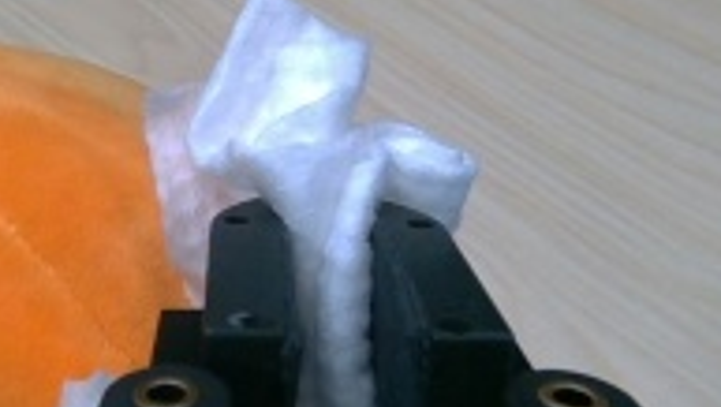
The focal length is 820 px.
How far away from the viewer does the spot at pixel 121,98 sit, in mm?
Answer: ~143 mm
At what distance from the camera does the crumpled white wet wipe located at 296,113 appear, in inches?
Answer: ~4.8 in
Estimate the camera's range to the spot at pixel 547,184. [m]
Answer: ~0.278 m
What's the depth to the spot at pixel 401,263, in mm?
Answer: ~88 mm
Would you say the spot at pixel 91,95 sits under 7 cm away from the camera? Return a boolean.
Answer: false
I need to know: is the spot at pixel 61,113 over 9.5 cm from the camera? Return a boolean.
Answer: true
